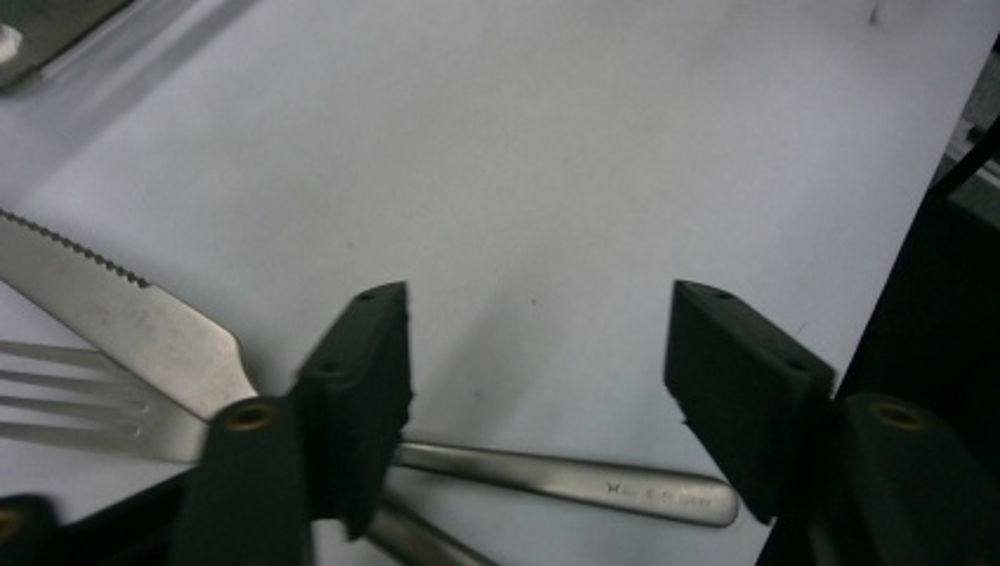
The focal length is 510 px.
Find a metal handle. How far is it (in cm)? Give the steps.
Position in the image: (670, 496)
Opposite edges: (564, 499), (570, 459)
Size in pixels = sqrt((570 - 564)^2 + (499 - 459)^2) = 40 px
True size: about 1.0 cm
Depth = focal length * true size / size in pixels = 510 * 1.0 / 40 = 12.8 cm
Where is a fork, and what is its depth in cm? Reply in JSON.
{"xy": [145, 425], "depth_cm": 12.8}
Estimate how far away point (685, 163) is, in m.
0.169
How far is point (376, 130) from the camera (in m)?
0.158
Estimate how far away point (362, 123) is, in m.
0.158
